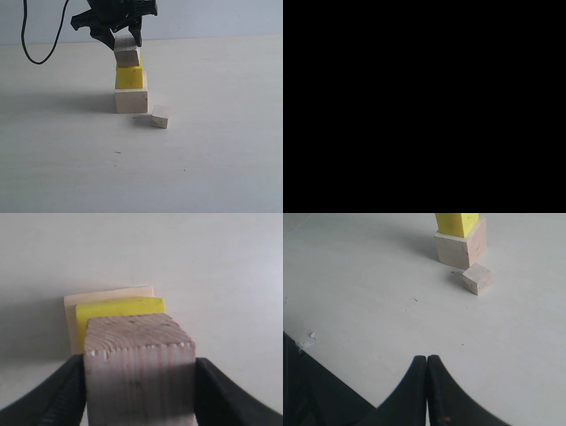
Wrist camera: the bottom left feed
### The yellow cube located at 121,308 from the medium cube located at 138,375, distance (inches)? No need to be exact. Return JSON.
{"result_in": 3}

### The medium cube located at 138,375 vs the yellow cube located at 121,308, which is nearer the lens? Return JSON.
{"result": "medium cube"}

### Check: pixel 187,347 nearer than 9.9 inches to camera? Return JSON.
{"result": true}

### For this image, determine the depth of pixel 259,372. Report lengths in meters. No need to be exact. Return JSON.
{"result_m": 0.36}

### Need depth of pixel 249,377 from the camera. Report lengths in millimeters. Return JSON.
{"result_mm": 361}

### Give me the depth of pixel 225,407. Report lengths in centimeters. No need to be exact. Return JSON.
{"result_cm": 8}

